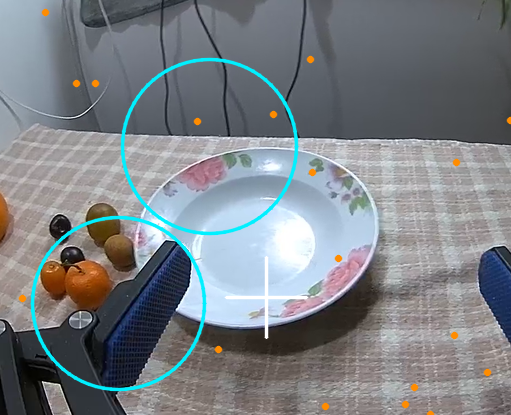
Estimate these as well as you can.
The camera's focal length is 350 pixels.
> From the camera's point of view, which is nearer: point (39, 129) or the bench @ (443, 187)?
the bench @ (443, 187)
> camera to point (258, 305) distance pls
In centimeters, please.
21.5 cm
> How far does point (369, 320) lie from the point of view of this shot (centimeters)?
21.3 cm
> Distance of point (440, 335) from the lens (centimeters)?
19.2 cm
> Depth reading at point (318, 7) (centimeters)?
43.7 cm
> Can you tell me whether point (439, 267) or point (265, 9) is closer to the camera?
point (439, 267)
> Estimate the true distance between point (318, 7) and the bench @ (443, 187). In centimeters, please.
32.1 cm
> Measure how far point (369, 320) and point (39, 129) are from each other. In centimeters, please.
54.2 cm
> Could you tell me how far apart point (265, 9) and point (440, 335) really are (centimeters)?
47.4 cm
